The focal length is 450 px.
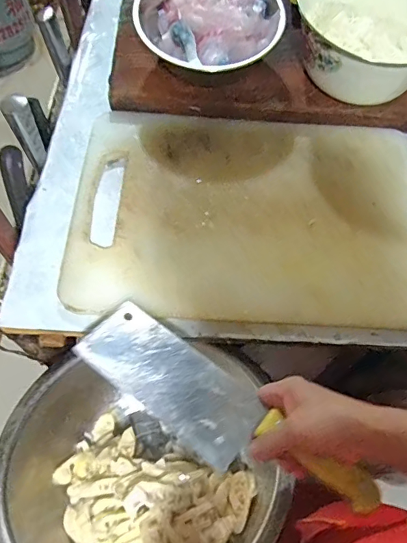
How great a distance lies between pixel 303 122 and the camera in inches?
24.47

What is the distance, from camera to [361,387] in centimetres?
78.4

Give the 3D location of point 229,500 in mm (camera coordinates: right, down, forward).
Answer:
(28, 245, 482)

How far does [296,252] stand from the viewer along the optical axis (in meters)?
0.523

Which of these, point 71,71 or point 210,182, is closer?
point 210,182

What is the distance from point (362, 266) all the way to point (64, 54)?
0.518m

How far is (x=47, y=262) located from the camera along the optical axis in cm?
52.9

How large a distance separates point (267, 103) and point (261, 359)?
0.447 m

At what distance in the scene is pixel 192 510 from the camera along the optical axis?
18.53 inches

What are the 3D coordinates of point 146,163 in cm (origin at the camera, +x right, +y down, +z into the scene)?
(-7.3, -13.9, 58.3)

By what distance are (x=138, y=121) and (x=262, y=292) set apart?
29.7 centimetres

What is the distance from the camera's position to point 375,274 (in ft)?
1.670

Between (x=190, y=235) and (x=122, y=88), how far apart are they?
0.238 meters

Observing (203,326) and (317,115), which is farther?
(317,115)

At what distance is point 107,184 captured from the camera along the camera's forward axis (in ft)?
1.924

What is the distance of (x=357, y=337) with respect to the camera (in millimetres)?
488

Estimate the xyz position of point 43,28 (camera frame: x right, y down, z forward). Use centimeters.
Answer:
(-22.0, -33.6, 63.5)

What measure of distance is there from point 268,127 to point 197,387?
0.376 metres

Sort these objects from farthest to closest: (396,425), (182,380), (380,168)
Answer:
1. (380,168)
2. (182,380)
3. (396,425)

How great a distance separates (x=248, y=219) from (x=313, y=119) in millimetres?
194

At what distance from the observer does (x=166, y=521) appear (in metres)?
0.468

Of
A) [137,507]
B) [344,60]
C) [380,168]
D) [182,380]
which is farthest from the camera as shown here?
[380,168]

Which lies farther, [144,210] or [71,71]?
[71,71]
